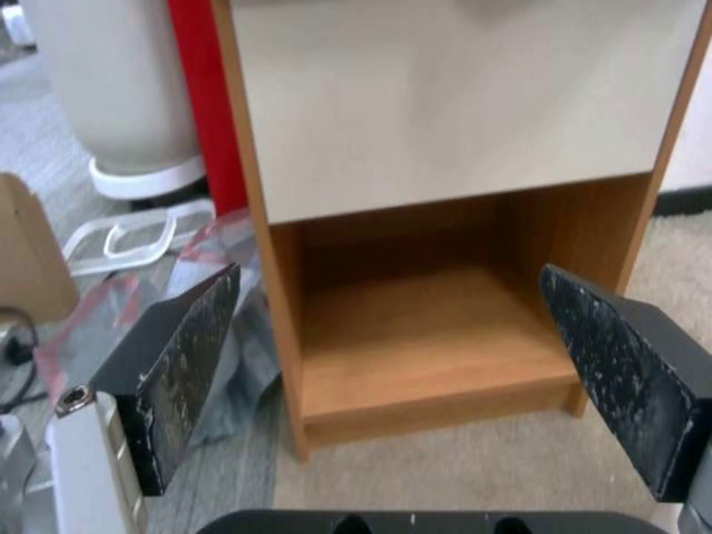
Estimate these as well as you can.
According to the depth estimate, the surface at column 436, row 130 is 30 cm from the camera.
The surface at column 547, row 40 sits 28 cm from the camera.
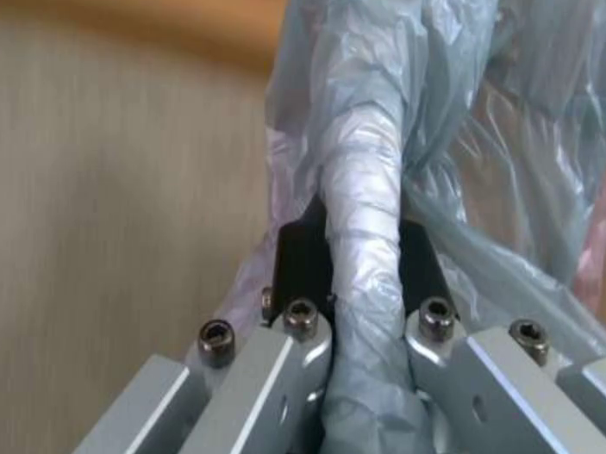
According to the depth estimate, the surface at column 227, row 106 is 42 cm from the camera.
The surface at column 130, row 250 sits 34 cm from the camera.
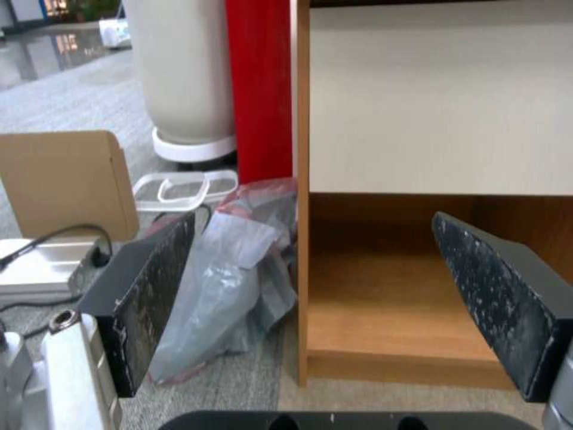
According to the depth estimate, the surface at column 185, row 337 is 42 cm from the camera.
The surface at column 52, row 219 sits 78 cm from the camera.
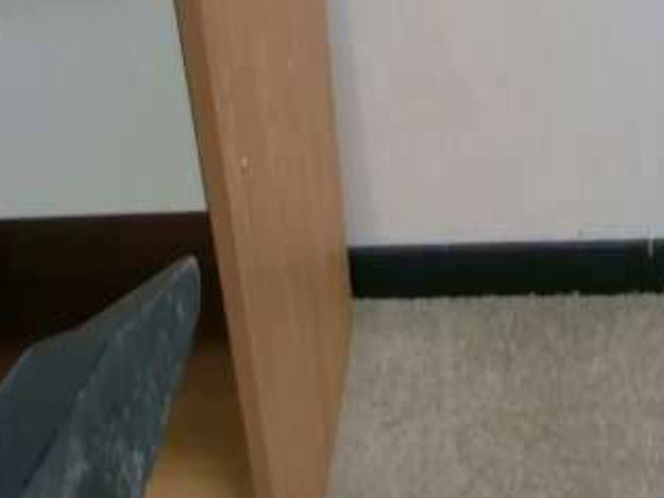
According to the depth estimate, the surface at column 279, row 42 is 51 cm from the camera.
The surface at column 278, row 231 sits 50 cm from the camera.
